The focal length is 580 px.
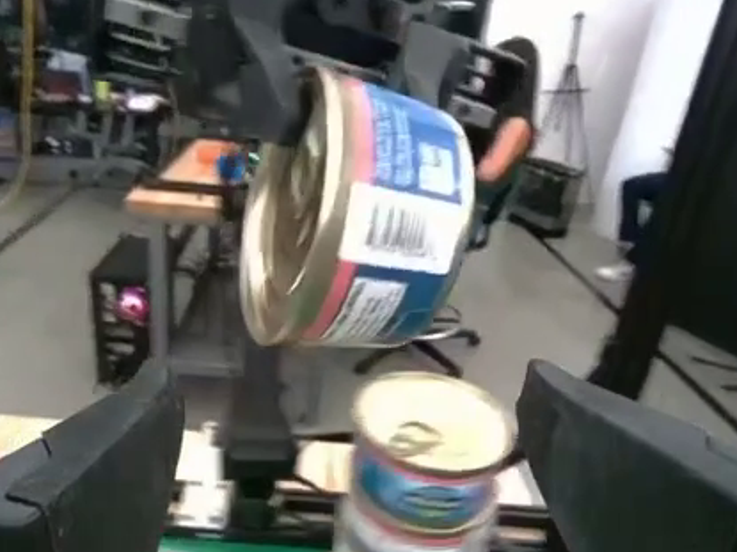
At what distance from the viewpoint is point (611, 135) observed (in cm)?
496.3

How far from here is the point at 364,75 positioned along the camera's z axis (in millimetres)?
264

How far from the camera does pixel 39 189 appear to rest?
428.9 centimetres

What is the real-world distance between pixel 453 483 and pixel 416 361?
2.429m

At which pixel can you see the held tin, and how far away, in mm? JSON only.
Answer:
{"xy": [356, 208], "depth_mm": 155}

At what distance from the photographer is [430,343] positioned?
280.9 cm

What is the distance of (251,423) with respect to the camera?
1.994ft

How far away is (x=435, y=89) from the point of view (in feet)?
0.809

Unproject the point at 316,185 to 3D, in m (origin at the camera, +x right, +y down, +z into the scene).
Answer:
(-0.016, -0.027, 0.175)

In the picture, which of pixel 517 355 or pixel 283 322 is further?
pixel 517 355

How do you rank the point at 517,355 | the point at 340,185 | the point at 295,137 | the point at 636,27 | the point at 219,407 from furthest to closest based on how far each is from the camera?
the point at 636,27, the point at 517,355, the point at 219,407, the point at 295,137, the point at 340,185

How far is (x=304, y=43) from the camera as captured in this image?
256mm

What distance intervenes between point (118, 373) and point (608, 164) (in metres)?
4.280

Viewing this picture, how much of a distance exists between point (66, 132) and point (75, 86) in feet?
2.132

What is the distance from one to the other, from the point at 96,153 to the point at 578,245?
388.6 cm

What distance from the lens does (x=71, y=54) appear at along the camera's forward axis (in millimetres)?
3782

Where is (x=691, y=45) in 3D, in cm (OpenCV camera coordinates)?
(202.9, -146.2, 394.2)

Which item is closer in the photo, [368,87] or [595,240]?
[368,87]
